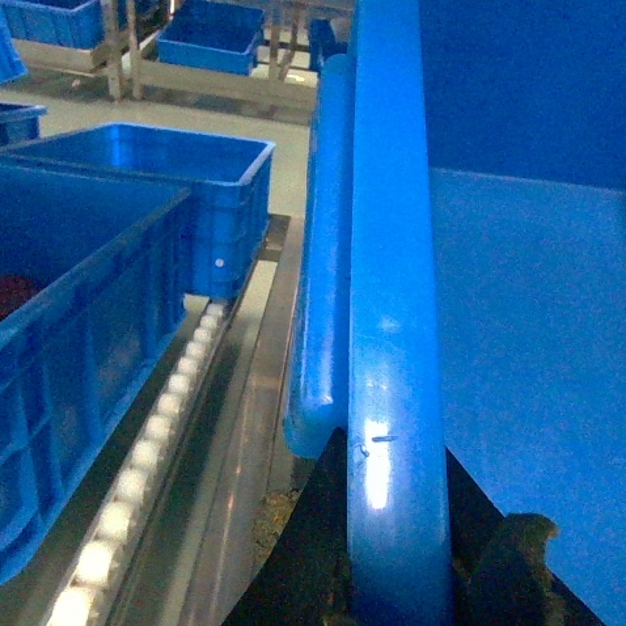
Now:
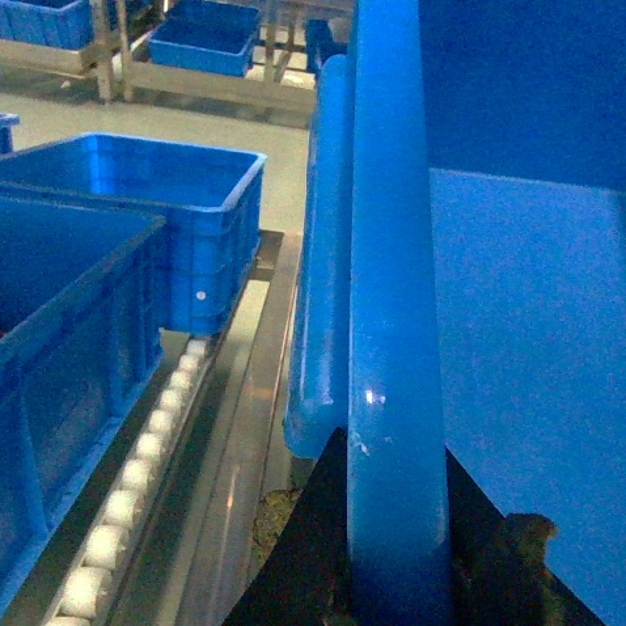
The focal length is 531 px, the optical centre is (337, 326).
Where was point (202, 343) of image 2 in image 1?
[220, 306]
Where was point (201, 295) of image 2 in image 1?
[219, 262]
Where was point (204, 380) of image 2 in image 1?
[222, 340]
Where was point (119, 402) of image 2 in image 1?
[153, 347]
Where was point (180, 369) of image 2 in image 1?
[201, 327]
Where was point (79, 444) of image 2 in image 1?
[122, 375]
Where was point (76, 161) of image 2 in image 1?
[100, 148]
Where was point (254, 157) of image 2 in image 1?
[263, 145]
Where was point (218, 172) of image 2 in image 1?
[230, 158]
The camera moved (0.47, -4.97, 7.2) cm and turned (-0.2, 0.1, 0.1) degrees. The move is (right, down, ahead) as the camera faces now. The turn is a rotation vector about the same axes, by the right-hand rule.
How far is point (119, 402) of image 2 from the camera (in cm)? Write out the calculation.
Match in image 1: (153, 347)
Lens distortion: small
Corrected for the turn = (153, 347) rotated by (0.2, -0.1, -0.1) degrees = (152, 345)
Disparity in y = 345 - 402 = -57 px
Pixels from centre = 345 - 326 = 19 px
Depth = (focal length · move down - pixels from centre · move ahead) / disparity = (531 · (-4.97) - 19 · 7.2) / (-57) = (-2639.07 - 136.8) / (-57) = -2775.87 / (-57) = 48.7 cm
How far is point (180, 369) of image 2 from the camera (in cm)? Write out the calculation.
Match in image 1: (201, 327)
Lens distortion: small
Corrected for the turn = (201, 327) rotated by (0.2, -0.1, -0.1) degrees = (200, 325)
Disparity in y = 325 - 369 = -44 px
Pixels from centre = 325 - 326 = -1 px
Depth = (focal length · move down - pixels from centre · move ahead) / disparity = (531 · (-4.97) - (-1) · 7.2) / (-44) = (-2639.07 - (-7.2)) / (-44) = -2631.87 / (-44) = 59.8 cm
